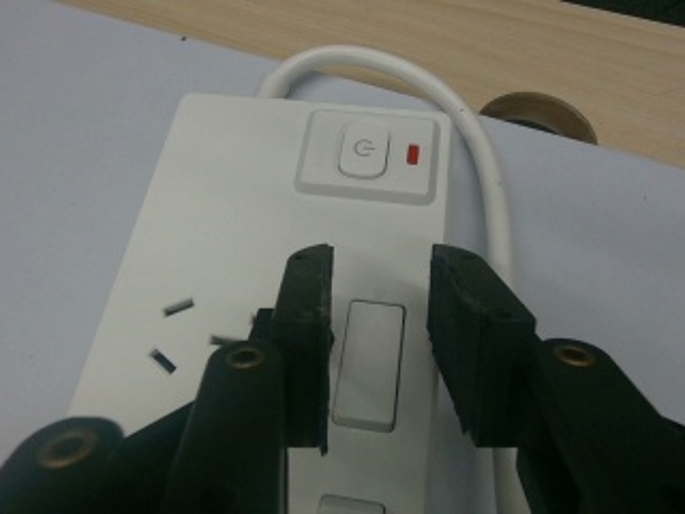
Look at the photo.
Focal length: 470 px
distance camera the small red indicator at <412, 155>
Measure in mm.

Around 130 millimeters.

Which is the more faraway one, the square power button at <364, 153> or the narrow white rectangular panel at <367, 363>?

The square power button.

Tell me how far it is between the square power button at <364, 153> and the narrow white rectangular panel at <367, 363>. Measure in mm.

Around 58 millimeters.

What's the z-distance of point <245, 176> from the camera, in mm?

Around 132 millimeters.

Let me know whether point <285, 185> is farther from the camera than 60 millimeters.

Yes.

